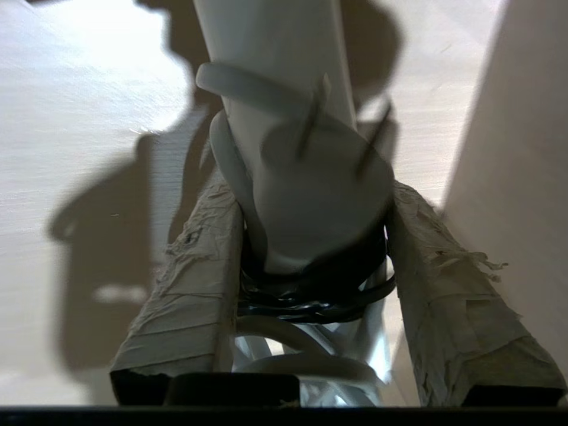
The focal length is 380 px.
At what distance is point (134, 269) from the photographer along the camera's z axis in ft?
0.631

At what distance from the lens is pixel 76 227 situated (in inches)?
6.70

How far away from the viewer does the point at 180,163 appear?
0.170 metres

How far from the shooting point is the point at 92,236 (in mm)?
175

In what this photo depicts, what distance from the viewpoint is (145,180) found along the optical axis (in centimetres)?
17.0

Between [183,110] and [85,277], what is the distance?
3.74 inches

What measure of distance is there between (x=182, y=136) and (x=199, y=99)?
1.8 centimetres

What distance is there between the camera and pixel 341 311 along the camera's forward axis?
0.121 metres

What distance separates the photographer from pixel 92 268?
18.4cm

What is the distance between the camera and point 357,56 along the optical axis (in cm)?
15.7

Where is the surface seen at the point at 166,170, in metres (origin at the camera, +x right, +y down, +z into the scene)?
(-0.053, -0.019, 0.170)

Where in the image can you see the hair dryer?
[281,71]

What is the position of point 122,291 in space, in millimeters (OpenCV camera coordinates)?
(-84, 41, 196)
